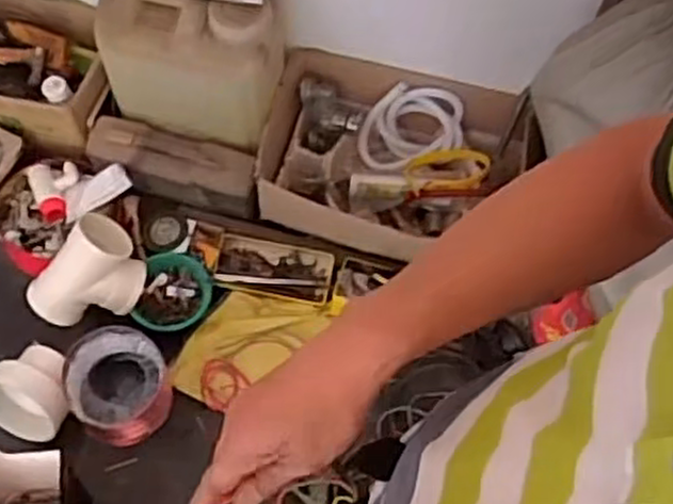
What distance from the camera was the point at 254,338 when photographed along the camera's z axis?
1.620 meters

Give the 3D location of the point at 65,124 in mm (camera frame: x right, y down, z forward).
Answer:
(-566, -268, 1677)

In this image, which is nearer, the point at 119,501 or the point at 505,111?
the point at 119,501

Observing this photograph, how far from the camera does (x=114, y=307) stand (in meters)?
1.562

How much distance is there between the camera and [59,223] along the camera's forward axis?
165.9 cm

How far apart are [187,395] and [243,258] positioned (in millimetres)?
304

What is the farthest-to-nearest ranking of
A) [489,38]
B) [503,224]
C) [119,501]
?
[489,38] → [119,501] → [503,224]

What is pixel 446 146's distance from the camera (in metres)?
1.726

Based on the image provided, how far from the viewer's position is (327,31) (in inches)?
66.87

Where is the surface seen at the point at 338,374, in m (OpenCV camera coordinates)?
(0.001, 0.076, 0.501)

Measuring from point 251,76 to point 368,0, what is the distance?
0.380 metres

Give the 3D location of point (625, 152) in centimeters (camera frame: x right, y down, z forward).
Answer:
(18.1, -6.2, 53.1)

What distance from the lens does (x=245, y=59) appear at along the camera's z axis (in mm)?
1487

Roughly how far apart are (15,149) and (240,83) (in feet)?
1.650

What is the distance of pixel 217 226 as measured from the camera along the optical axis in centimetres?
166.7

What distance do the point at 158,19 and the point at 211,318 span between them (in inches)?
22.69

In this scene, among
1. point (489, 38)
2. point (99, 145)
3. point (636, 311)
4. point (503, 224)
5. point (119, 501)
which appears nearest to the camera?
point (636, 311)

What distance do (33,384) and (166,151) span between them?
1.715 feet

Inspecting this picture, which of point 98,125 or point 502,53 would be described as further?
point 502,53

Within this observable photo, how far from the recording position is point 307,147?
175.1cm

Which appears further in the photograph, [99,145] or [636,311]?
[99,145]

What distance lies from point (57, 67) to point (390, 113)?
2.398 ft

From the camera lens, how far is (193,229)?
1.675m
